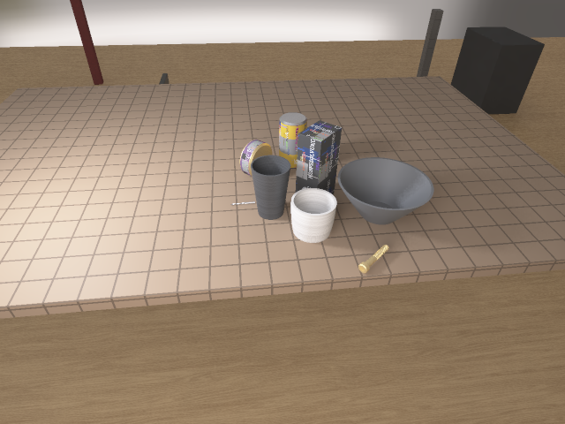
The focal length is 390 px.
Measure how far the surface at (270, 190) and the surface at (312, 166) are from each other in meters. 0.10 m
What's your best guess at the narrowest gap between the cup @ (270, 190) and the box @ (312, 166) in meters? 0.03 m
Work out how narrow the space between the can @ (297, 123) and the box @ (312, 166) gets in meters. 0.08 m
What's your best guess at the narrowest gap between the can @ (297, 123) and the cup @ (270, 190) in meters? 0.13 m
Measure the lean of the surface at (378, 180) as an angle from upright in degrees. 35°
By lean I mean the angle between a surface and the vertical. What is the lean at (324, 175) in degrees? 0°
